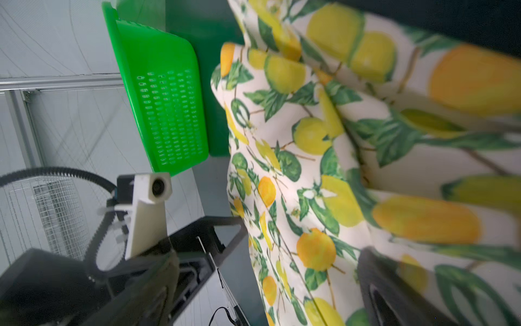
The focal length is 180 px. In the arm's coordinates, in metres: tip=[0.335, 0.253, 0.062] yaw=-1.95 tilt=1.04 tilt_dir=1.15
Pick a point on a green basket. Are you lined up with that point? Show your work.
Green basket: at (156, 59)
Spot straight below the gripper: (325, 227)
Error right in the image ≈ -0.246 m
Error up in the image ≈ 0.096 m
Image right, in the arm's axes = (cos(yaw), sin(yaw)) = (cos(-1.95), sin(-1.95)) = (-0.370, -0.929)
Image up, in the arm's axes = (-sin(yaw), cos(yaw)) = (0.929, -0.370)
Move = error right * image right + error up * image up = -0.246 * (-0.370, -0.929) + 0.096 * (0.929, -0.370) = (0.180, 0.193) m
Target = tip + move = (0.335, 0.253) + (0.180, 0.193) = (0.515, 0.446) m
Length of the move = sqrt(0.180^2 + 0.193^2) = 0.264 m
Lined up (within 0.02 m)? 0.264 >= 0.02, so no
